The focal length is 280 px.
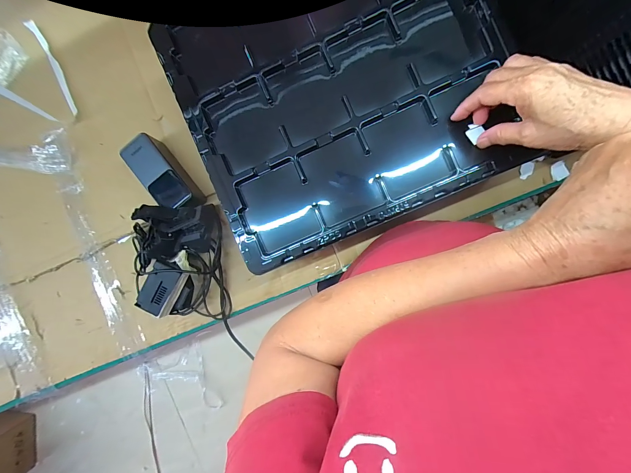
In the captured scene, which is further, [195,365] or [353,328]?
[195,365]

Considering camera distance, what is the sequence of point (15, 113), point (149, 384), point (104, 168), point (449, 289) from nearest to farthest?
point (449, 289), point (104, 168), point (15, 113), point (149, 384)

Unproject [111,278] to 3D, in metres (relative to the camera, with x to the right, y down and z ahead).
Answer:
(-0.361, 0.074, 0.499)

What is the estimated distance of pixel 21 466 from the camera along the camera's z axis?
1195 millimetres

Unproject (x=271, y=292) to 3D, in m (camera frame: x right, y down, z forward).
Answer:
(-0.075, 0.095, 0.482)

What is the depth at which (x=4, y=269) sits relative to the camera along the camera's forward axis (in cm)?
48.7

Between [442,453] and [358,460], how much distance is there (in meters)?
0.036

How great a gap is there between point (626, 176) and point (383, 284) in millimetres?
146

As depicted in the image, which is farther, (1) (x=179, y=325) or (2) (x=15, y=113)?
(2) (x=15, y=113)

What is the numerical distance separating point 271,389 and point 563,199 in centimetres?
22.3

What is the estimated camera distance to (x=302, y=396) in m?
0.179

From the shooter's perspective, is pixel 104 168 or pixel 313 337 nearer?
pixel 313 337

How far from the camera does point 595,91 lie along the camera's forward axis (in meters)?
0.221

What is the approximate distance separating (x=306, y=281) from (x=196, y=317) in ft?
0.656

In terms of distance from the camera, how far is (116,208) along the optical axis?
19.03 inches

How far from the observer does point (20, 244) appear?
0.511 meters

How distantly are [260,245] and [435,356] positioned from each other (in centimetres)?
24.7

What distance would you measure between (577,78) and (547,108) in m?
0.029

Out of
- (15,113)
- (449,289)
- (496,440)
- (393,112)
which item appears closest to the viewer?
(496,440)

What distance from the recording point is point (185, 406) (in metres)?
1.318

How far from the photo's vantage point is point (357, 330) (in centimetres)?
20.9

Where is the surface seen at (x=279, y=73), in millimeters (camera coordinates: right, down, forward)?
(-44, -199, 344)

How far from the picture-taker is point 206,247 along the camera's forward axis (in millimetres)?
436
